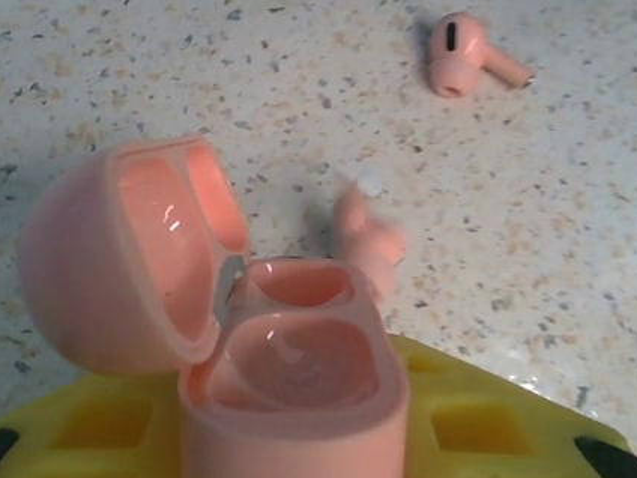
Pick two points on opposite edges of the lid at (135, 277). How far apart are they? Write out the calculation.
Real span ≈ 2.2 cm
Edge pixels: (119, 146), (148, 371)
Span in pixels = √((148 - 119)² + (371 - 146)²) = 227 px
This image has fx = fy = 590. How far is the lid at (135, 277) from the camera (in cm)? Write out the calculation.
Depth = focal length × real span / span in pixels = 590 × 2.2 / 227 = 5.7 cm
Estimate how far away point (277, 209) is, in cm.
14.2
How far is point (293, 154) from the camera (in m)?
0.15
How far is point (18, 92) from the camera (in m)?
0.14
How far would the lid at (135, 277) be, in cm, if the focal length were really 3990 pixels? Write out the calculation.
Depth = focal length × real span / span in pixels = 3990 × 2.2 / 227 = 38.7 cm
